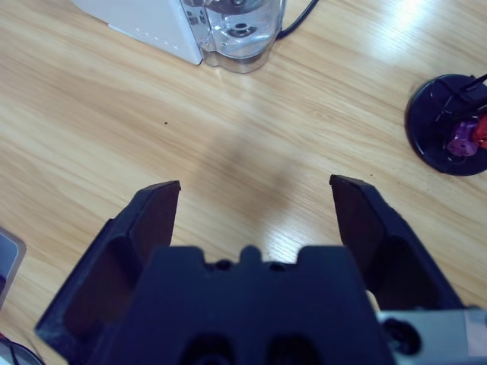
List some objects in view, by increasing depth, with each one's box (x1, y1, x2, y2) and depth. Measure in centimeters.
1. white coffee machine: [74, 0, 285, 73]; 20.1 cm
2. gray tray: [0, 227, 26, 309]; 24.1 cm

